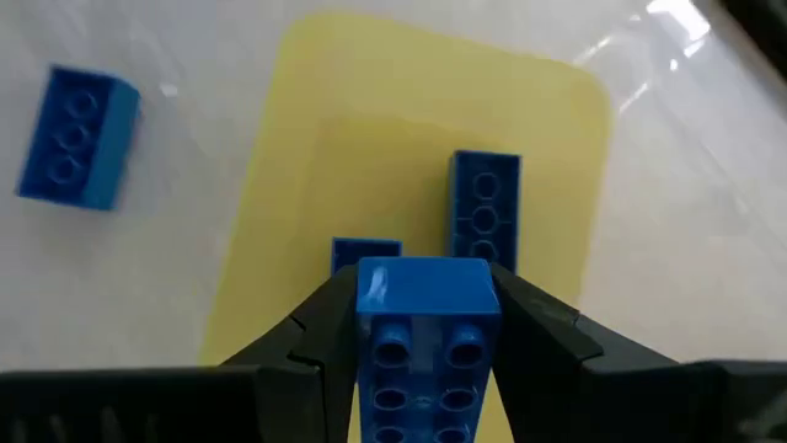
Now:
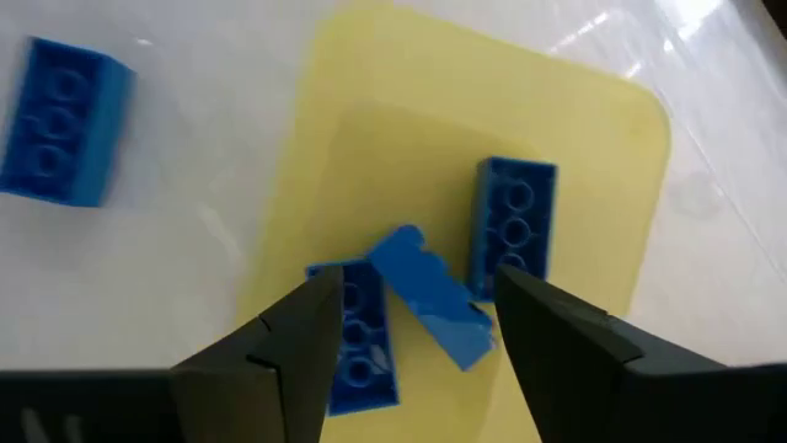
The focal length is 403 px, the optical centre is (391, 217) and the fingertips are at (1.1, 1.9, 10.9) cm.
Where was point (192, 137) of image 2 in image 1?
[191, 147]
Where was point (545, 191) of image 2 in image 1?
[511, 180]
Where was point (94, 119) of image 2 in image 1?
[105, 132]
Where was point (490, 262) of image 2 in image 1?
[462, 249]
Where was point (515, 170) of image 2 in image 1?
[482, 162]
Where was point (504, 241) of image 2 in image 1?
[475, 229]
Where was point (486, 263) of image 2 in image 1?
[458, 250]
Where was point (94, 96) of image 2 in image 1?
[105, 113]
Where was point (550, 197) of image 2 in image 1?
[516, 186]
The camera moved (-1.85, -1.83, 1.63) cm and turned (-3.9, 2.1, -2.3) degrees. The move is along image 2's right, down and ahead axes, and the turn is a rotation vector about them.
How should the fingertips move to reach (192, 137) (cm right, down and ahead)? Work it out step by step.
In image 1: (191, 147)
Lens distortion: small
Without the rotation = (191, 147) rotated by (3.9, -2.1, 2.3) degrees = (173, 108)
Shift in y = 108 - 137 = -29 px
Pixels from centre = 108 - 217 = -109 px
Depth = (focal length * move down - pixels from centre * move ahead) / shift = (403 * (-1.83) - (-109) * 1.63) / (-29) = (-737.49 - (-177.67)) / (-29) = -559.82 / (-29) = 19.3 cm
Right of the camera = (x - centre x) * depth / focal length = (192 - 391) * 19.3 / 403 = -9.5 cm
Down from the camera = (y - centre y) * depth / focal length = (137 - 217) * 19.3 / 403 = -3.8 cm
Offset = (right, down, depth) - fingertips = (-9.5, -3.8, 19.3) - (1.1, 1.9, 10.9) = (-10.6, -5.7, 8.4) cm
Is that point where the fingertips would close? no
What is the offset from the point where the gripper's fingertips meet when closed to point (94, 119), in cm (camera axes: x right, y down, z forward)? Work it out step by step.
In image 1: (105, 132)
Lens distortion: small
Without the rotation = (105, 132) rotated by (3.9, -2.1, 2.3) degrees = (81, 88)
Shift in y = 88 - 119 = -31 px
Pixels from centre = 88 - 217 = -129 px
Depth = (focal length * move down - pixels from centre * move ahead) / shift = (403 * (-1.83) - (-129) * 1.63) / (-31) = (-737.49 - (-210.27)) / (-31) = -527.22 / (-31) = 17.0 cm
Right of the camera ≈ -12.7 cm
Down from the camera ≈ -4.2 cm
Offset = (right, down, depth) - fingertips = (-12.7, -4.2, 17.0) - (1.1, 1.9, 10.9) = (-13.8, -6.1, 6.1) cm
Is that point where the fingertips would close? no
